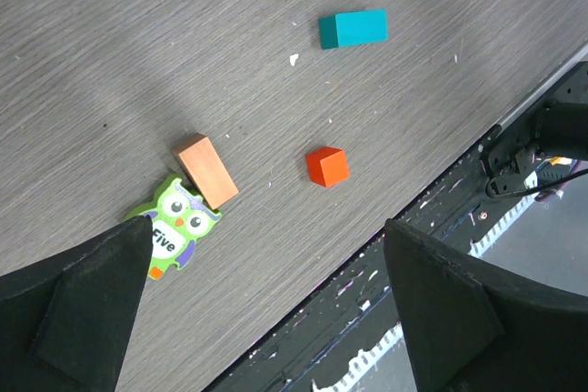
Hit the green owl from its left side, as seen in the image: would it move toward the picture's middle?

yes

Scanning the image column by column from left to right, which do you reach first, the green owl or the orange brick seen at (325,160)?

the green owl

Seen from the camera, would moving rightward make the gripper's sideways miss of the orange brick seen at (325,160) worse?

no

